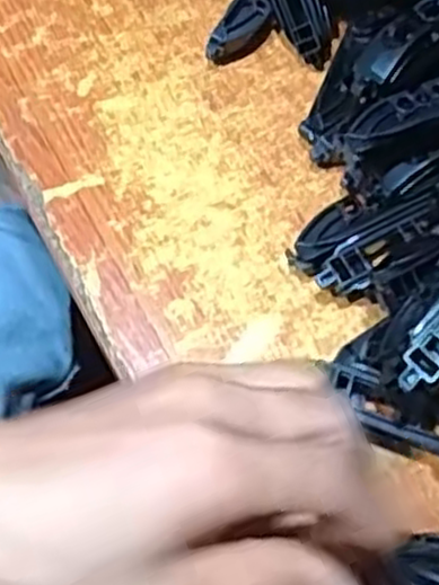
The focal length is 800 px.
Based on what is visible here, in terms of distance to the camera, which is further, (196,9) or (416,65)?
(196,9)

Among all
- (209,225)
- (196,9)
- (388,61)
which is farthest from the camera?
(196,9)

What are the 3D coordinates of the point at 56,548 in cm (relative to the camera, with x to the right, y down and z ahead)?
(-4.2, 6.4, 22.5)

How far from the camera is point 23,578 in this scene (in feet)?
0.744

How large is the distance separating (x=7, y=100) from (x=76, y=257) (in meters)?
0.088

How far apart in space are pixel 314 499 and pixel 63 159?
193 mm

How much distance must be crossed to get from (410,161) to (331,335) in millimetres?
77

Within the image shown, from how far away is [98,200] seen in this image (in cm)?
34.8

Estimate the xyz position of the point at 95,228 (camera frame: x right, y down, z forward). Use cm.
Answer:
(-5.2, -2.8, 34.3)

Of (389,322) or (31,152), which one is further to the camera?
(31,152)

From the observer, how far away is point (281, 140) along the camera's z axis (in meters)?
0.360

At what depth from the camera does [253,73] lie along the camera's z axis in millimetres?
374

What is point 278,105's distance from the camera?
1.208 feet

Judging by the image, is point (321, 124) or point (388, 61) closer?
point (388, 61)

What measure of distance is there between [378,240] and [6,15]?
0.213 metres

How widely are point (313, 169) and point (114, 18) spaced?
0.420ft

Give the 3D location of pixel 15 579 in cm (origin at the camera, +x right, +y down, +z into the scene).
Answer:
(-5.3, 7.2, 22.7)

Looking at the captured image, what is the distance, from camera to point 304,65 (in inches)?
14.75

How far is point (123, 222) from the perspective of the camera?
0.344 m

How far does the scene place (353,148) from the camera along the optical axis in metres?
0.301

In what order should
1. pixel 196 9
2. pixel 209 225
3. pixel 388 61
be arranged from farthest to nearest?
pixel 196 9
pixel 209 225
pixel 388 61

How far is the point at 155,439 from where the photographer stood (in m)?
0.225

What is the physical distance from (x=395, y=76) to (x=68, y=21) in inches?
6.60
